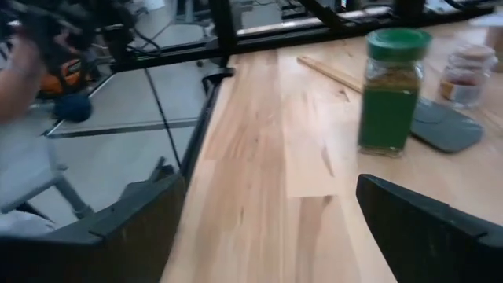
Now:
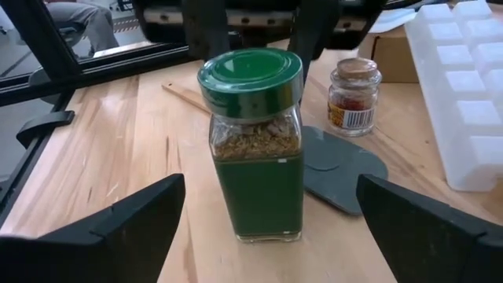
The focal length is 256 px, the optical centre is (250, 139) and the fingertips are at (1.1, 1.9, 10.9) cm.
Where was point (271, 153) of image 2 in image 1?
[400, 87]
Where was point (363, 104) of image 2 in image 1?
[473, 82]
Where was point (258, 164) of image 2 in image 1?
[391, 92]
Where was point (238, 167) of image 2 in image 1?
[377, 93]
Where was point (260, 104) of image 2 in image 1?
[403, 55]
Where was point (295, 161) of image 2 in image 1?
[415, 94]
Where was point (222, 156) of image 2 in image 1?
[369, 85]
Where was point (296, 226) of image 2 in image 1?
[401, 145]
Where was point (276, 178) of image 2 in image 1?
[399, 104]
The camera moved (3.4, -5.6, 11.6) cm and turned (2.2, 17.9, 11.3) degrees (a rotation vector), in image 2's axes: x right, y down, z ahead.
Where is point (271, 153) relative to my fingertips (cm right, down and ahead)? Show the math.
Same point in image 1: (400, 87)
Lens distortion: small
Without the rotation = (400, 87) rotated by (-2.2, -17.9, -11.3) degrees = (296, 85)
Shift in y = 85 - 153 = -68 px
Pixels from centre = 85 - 139 = -54 px
Depth = (focal length * move down - pixels from centre * move ahead) / shift = (256 * (-5.6) - (-54) * 11.6) / (-68) = (-1433.6 - (-626.4)) / (-68) = -807.2 / (-68) = 11.9 cm
Right of the camera = (x - centre x) * depth / focal length = (271 - 250) * 11.9 / 256 = 1.0 cm
Down from the camera = (y - centre y) * depth / focal length = (153 - 139) * 11.9 / 256 = 0.7 cm
From the fingertips = (right, down, depth) - fingertips = (1.0, 0.7, 11.9) - (1.1, 1.9, 10.9) = (-0.1, -1.2, 1.0) cm
If I closed now, would that point be between the fingertips? maybe
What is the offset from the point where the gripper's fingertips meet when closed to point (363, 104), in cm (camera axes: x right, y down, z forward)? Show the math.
Same point in image 1: (473, 82)
Lens distortion: small
Without the rotation = (473, 82) rotated by (-2.2, -17.9, -11.3) degrees = (348, 73)
Shift in y = 73 - 104 = -31 px
Pixels from centre = 73 - 139 = -66 px
Depth = (focal length * move down - pixels from centre * move ahead) / shift = (256 * (-5.6) - (-66) * 11.6) / (-31) = (-1433.6 - (-765.6)) / (-31) = -668 / (-31) = 21.5 cm
Right of the camera = (x - centre x) * depth / focal length = (363 - 250) * 21.5 / 256 = 9.5 cm
Down from the camera = (y - centre y) * depth / focal length = (104 - 139) * 21.5 / 256 = -2.9 cm
From the fingertips = (right, down, depth) - fingertips = (9.5, -2.9, 21.5) - (1.1, 1.9, 10.9) = (8.4, -4.8, 10.6) cm
If I closed now, would that point be between the fingertips? no
